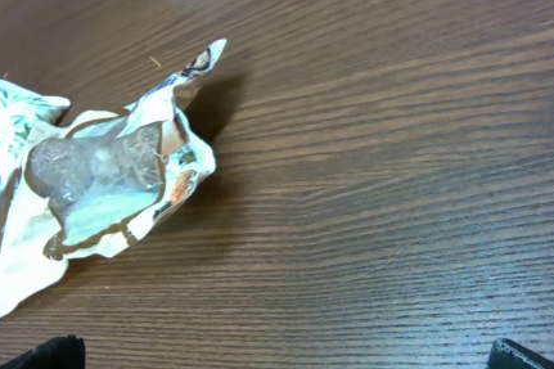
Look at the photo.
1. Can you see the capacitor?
no
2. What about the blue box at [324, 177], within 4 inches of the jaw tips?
not in this picture
